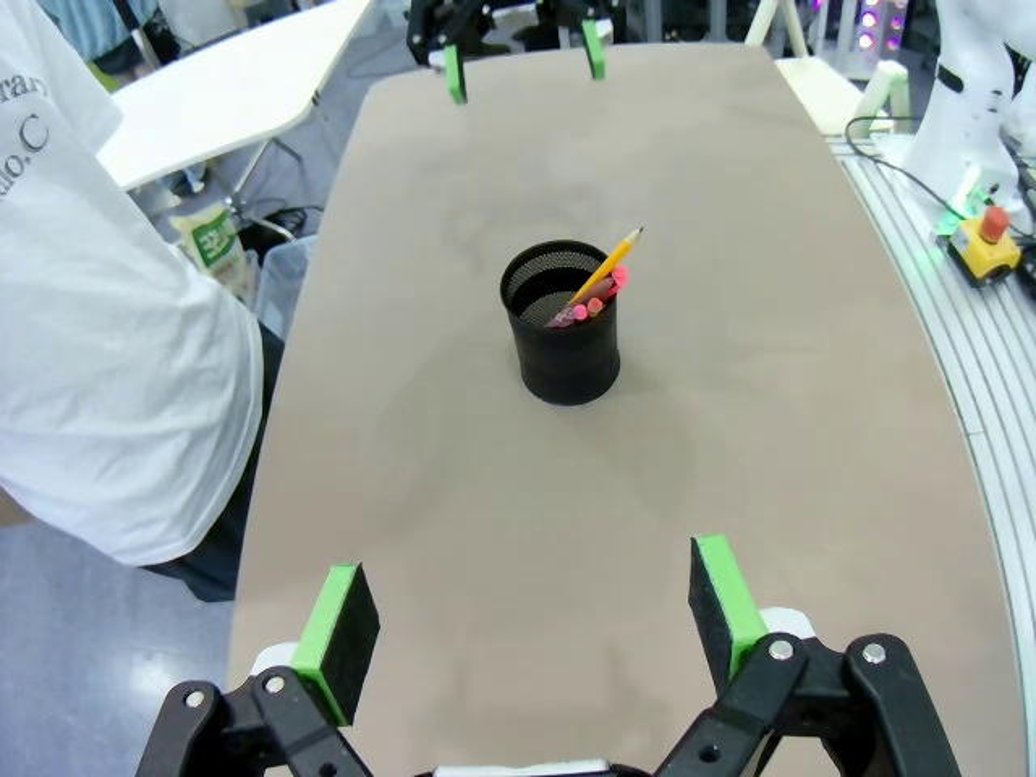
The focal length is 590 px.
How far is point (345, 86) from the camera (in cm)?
281.1
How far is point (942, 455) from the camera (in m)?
0.383
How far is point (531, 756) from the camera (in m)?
0.334
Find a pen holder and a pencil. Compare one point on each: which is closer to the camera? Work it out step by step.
Pen holder: pixel (570, 365), depth ≈ 41.8 cm
Pencil: pixel (612, 263), depth ≈ 35.3 cm
Comparison: 35.3 < 41.8
Closer: pencil
